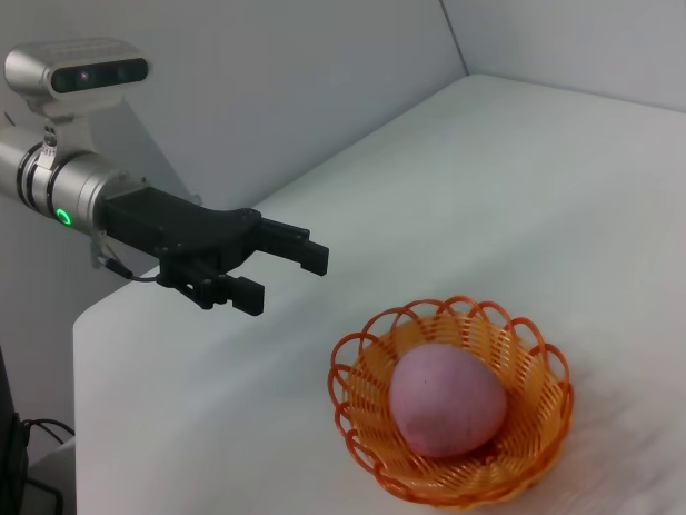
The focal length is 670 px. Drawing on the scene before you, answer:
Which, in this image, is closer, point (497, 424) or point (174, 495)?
point (497, 424)

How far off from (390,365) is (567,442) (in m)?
0.131

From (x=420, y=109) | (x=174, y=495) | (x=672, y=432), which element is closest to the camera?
(x=672, y=432)

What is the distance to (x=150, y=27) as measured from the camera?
0.739m

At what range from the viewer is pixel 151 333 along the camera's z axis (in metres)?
0.698

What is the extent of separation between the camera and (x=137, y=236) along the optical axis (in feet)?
1.520

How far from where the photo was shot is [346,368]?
1.497ft

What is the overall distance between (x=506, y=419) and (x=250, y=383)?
22.8 centimetres

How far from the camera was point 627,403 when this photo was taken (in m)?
0.366

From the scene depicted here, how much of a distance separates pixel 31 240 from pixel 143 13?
372 millimetres

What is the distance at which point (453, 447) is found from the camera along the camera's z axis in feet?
1.224

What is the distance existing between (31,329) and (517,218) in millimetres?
726

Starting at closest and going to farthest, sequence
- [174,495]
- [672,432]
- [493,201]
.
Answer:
[672,432]
[174,495]
[493,201]

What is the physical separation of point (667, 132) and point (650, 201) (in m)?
0.100

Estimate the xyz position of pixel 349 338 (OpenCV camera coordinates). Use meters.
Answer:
(0.005, 0.059, 0.484)

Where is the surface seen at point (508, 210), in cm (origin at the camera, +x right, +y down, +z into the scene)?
(14.2, -4.0, 57.7)

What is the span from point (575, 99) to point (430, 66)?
0.241 meters

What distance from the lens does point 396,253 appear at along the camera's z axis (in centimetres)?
60.7

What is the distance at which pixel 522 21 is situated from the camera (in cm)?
72.0

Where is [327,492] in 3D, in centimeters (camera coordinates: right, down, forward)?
(-0.9, 14.3, 41.2)

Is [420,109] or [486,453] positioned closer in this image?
[486,453]

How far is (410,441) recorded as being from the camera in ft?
1.252
